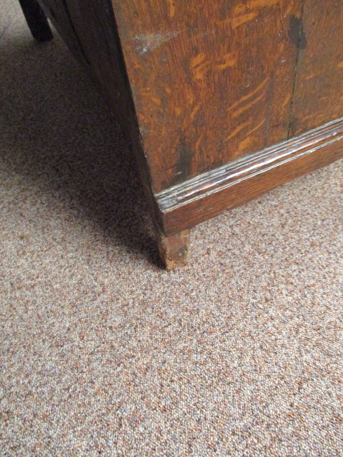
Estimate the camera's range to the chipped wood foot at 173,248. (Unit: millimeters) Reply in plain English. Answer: Close to 954 millimetres.
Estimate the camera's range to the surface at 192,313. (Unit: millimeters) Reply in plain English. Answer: Close to 935 millimetres.
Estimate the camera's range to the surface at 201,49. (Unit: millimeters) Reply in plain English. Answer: Close to 726 millimetres.
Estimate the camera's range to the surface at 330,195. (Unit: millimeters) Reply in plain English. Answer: Close to 1070 millimetres.
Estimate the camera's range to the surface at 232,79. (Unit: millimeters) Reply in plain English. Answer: Close to 777 millimetres.
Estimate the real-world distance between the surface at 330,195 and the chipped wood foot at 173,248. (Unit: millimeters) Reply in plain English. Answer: That's roughly 329 millimetres.
